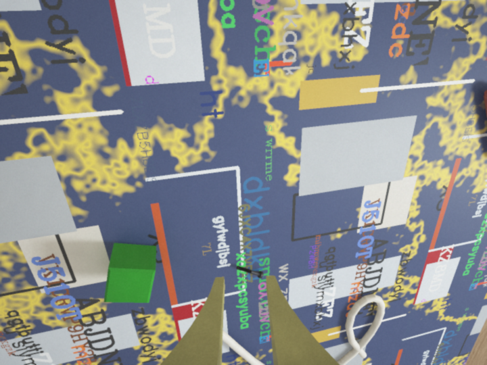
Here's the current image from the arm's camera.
**Question:** I need the approach-axis distance from the fingertips to the bolt.
A. 1.9 inches
B. 3.4 inches
**Answer:** B.

**Question:** Which is closest to the pincers, the spot at (329, 63) or the block?
A. the spot at (329, 63)
B. the block
**Answer:** B.

**Question:** how much do we translate the arm in the plane perpendicular to the gripper's axis to target the spot at (153, 18)
A. right by 1.8 inches, then up by 4.0 inches
B. right by 1.8 inches, then down by 4.0 inches
C. left by 1.8 inches, then down by 4.0 inches
D. left by 1.8 inches, then up by 4.0 inches
**Answer:** D.

**Question:** Does the spot at (47, 186) lie on the left-hand or right-hand side of the gripper?
A. left
B. right
**Answer:** A.

**Question:** What's the remaining forward stroke to the spot at (47, 186)?
A. 1.5 inches
B. 2.6 inches
**Answer:** B.

